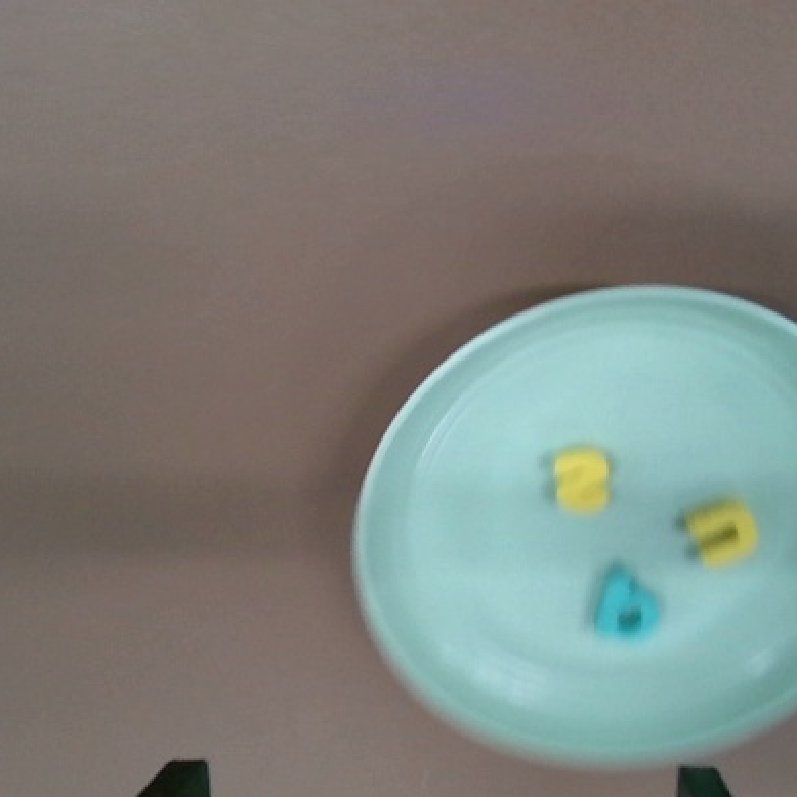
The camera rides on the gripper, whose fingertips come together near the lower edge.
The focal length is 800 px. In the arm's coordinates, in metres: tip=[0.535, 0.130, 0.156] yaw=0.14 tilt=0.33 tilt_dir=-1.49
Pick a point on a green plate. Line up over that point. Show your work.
Green plate: at (457, 533)
Spot straight below the gripper: (477, 487)
Gap right in the image ≈ -0.008 m
Gap up in the image ≈ -0.020 m
Image right, in the arm's axes = (cos(yaw), sin(yaw)) = (cos(0.14), sin(0.14)) = (0.990, 0.140)
Image up, in the arm's axes = (-sin(yaw), cos(yaw)) = (-0.140, 0.990)
Move = gap right × image right + gap up × image up = -0.008 × (0.990, 0.140) + (-0.020) × (-0.140, 0.990) = (-0.005, -0.021) m
New position = tip + move = (0.535, 0.130) + (-0.005, -0.021) = (0.530, 0.109) m
Distance to move = √((-0.005)² + (-0.021)²) = 0.022 m
Lined up to begin with (within 0.02 m)? 0.022 ≥ 0.02, so no
